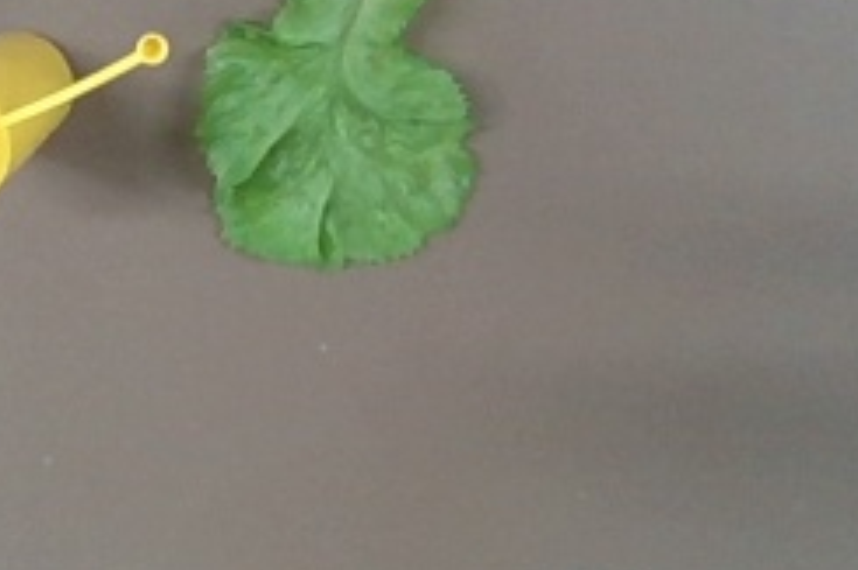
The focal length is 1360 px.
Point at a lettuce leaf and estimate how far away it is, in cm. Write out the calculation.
Location: (341, 92)
Edge pixels: (200, 98), (436, 65)
Span in pixels = sqrt((436 - 200)^2 + (98 - 65)^2) = 238 px
Physical span ≈ 9.7 cm
Depth = focal length * physical span / span in pixels = 1360 * 9.7 / 238 = 55.4 cm
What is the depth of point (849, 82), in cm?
56.5
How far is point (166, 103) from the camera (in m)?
0.574
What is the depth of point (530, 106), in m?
0.570
